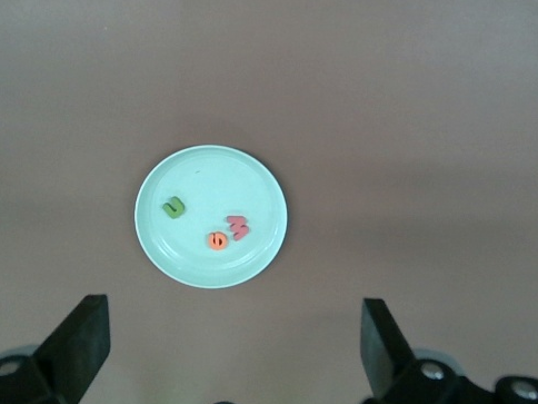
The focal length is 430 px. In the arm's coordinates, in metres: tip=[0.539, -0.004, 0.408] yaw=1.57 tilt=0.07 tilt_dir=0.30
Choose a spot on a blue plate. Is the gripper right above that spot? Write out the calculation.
Blue plate: at (231, 196)
Spot straight below the gripper: (249, 139)
Offset right in the image ≈ -0.025 m
Offset up in the image ≈ -0.075 m
Image right, in the arm's axes = (cos(yaw), sin(yaw)) = (cos(1.57), sin(1.57)) = (0.001, 1.000)
Image up, in the arm's axes = (-sin(yaw), cos(yaw)) = (-1.000, 0.001)
Move = offset right × image right + offset up × image up = -0.025 × (0.001, 1.000) + (-0.075) × (-1.000, 0.001) = (0.075, -0.025) m
New position = tip + move = (0.539, -0.004) + (0.075, -0.025) = (0.614, -0.029) m
Distance to move = √(0.075² + (-0.025)²) = 0.079 m
Lined up (within 0.02 m)? 0.079 ≥ 0.02, so no
